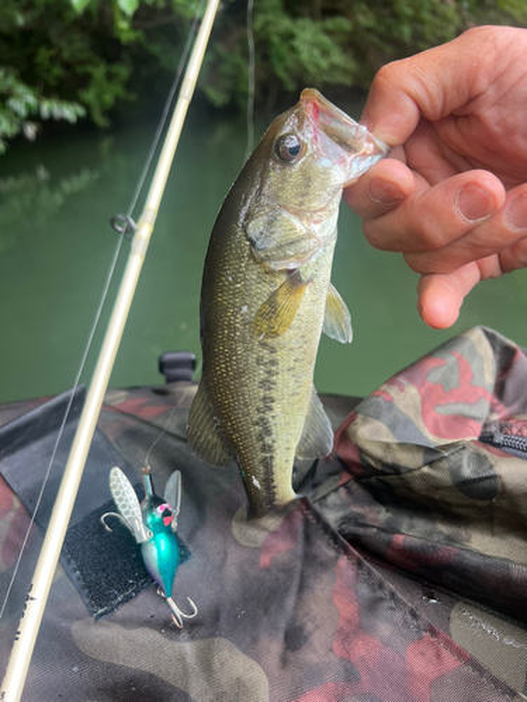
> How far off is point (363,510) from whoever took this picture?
Approximately 12.6 inches.
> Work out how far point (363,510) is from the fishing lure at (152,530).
Approximately 4.3 inches.
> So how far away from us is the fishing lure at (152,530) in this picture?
Approximately 11.2 inches.
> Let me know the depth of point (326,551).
Approximately 11.7 inches.
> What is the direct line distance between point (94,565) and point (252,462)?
Approximately 3.4 inches.
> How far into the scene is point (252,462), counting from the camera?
Approximately 11.8 inches.
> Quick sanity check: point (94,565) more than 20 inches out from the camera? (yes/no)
No.
